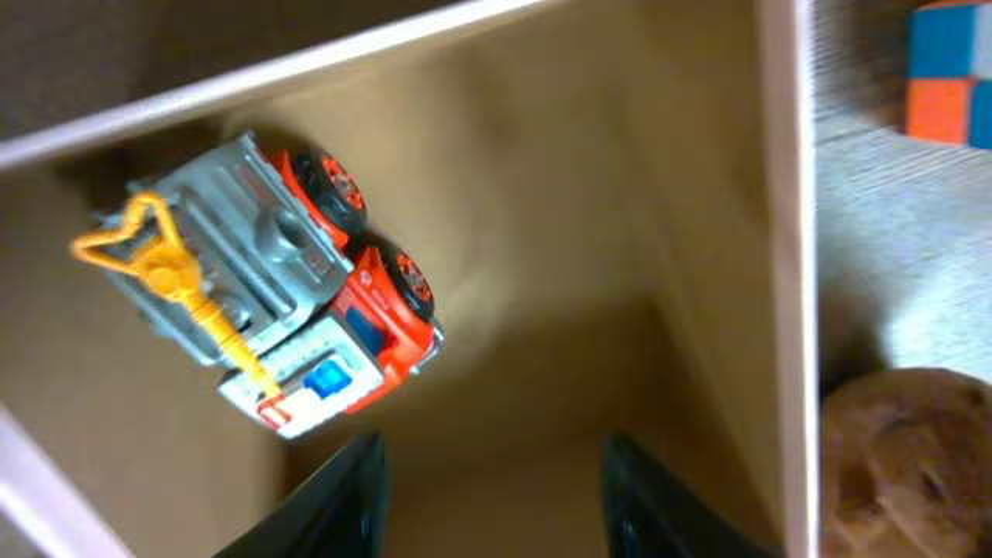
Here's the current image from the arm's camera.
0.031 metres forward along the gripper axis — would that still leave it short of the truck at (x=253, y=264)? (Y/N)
Y
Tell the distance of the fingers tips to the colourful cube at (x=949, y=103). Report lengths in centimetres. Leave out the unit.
21.7
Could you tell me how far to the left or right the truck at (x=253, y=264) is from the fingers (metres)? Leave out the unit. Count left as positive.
+0.065
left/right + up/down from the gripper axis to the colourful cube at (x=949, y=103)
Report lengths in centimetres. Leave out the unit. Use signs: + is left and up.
(-16.9, +5.0)
